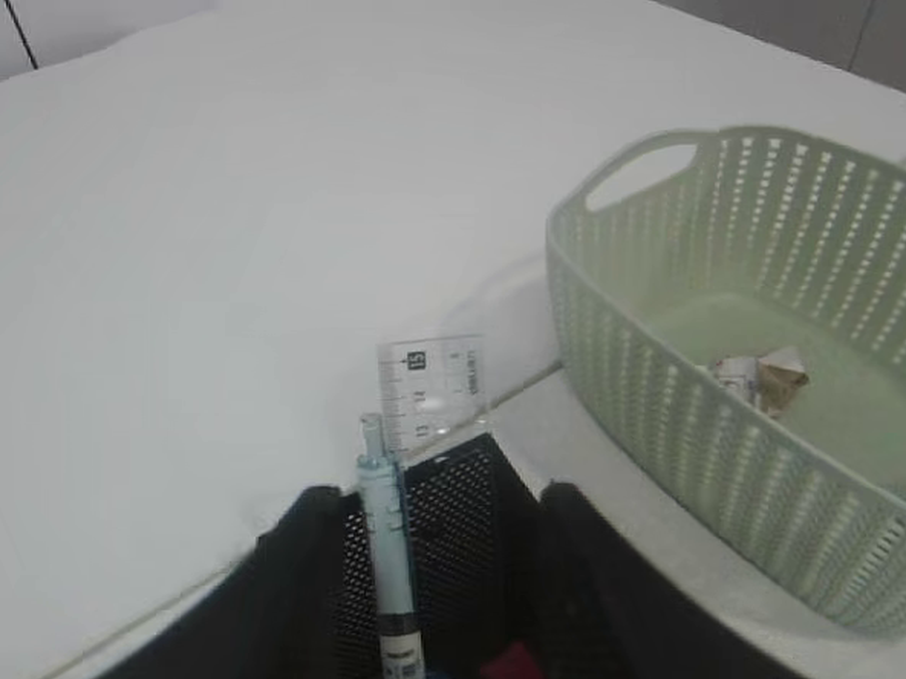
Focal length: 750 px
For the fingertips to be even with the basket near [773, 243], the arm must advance 27 cm.
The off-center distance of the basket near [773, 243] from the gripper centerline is 17 cm right.
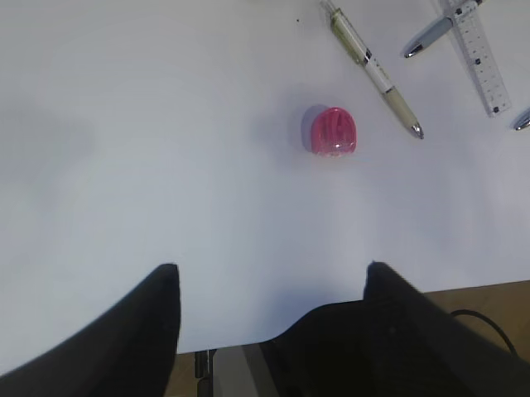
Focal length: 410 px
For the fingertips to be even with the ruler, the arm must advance 31 cm.
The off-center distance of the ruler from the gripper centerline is 19 cm right.
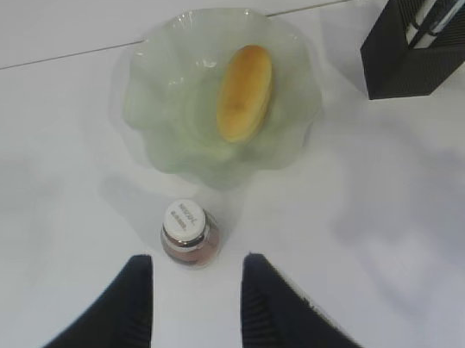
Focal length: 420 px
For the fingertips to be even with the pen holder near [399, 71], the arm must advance 36 cm.
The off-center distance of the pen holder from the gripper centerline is 21 cm right.
